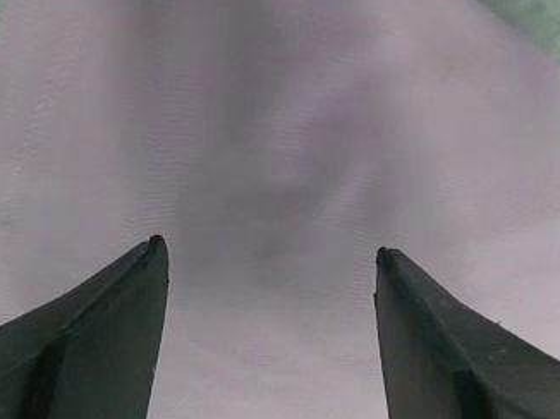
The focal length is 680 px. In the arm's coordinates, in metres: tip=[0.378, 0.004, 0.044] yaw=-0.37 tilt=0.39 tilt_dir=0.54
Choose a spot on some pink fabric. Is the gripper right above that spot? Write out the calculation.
Pink fabric: at (224, 72)
Where the gripper would land: (244, 178)
Error right in the picture ~ -0.004 m
Error up in the picture ~ 0.031 m
Picture right, in the arm's axes = (cos(yaw), sin(yaw)) = (cos(-0.37), sin(-0.37)) = (0.932, -0.362)
Picture up, in the arm's axes = (-sin(yaw), cos(yaw)) = (0.362, 0.932)
Move = error right * picture right + error up * picture up = -0.004 * (0.932, -0.362) + 0.031 * (0.362, 0.932) = (0.007, 0.030) m
Goal = tip + move = (0.378, 0.004) + (0.007, 0.030) = (0.385, 0.034) m
Distance to move = sqrt(0.007**2 + 0.030**2) = 0.031 m
Lined up (within 0.02 m)? 0.031 >= 0.02, so no
